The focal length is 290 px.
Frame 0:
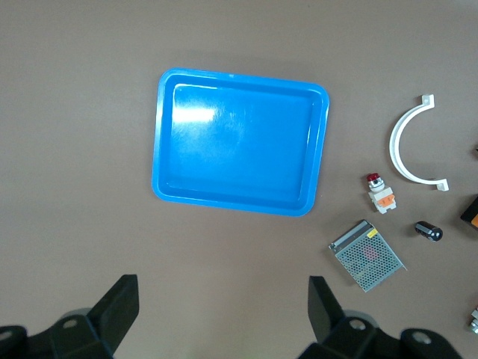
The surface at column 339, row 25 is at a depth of 56.5 cm.
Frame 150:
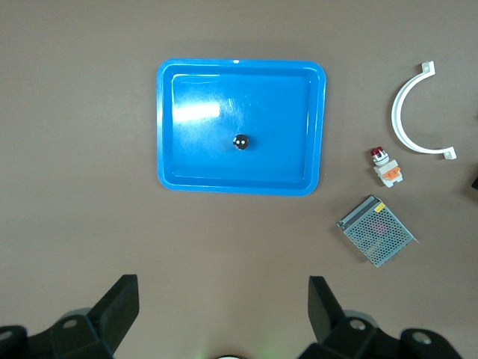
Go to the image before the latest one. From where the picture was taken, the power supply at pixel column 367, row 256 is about 59.6 cm away.
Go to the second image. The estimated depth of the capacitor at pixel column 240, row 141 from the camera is 56.9 cm.
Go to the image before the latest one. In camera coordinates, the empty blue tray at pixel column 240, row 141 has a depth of 60.2 cm.
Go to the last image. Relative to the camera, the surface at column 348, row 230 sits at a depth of 59.5 cm.
